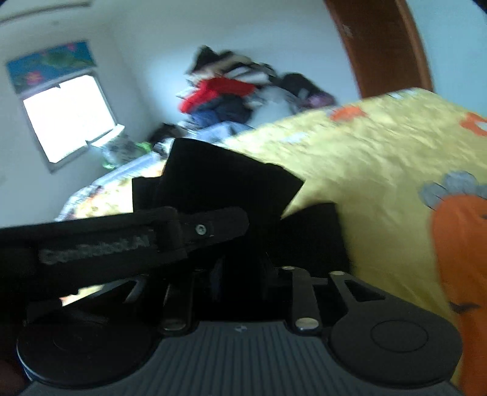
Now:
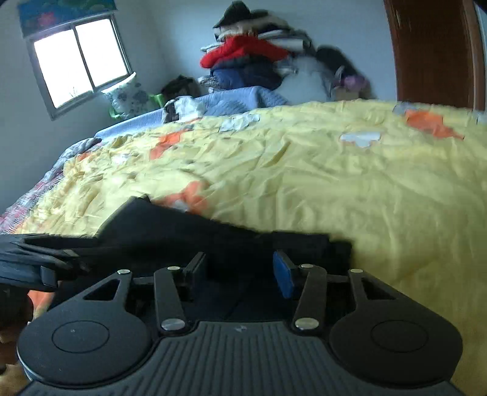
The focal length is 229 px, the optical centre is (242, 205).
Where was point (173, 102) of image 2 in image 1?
[161, 144]
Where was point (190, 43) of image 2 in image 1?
[168, 92]
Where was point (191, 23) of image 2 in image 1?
[166, 72]
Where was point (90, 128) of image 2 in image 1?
[87, 178]
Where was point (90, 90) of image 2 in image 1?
[84, 145]
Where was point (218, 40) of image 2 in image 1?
[191, 84]
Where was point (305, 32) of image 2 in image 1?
[267, 65]
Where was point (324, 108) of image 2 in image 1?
[273, 126]
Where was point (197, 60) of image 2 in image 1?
[175, 106]
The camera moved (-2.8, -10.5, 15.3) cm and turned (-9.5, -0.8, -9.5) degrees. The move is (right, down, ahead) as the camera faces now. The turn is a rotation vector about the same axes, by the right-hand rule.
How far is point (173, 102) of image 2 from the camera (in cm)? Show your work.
Same point in image 1: (161, 144)
Lens distortion: too large to triangulate
Depth by eye ≈ 83.9 cm
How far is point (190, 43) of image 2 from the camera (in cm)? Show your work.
Same point in image 1: (168, 92)
Lens distortion: too large to triangulate
Depth by eye ≈ 214.2 cm
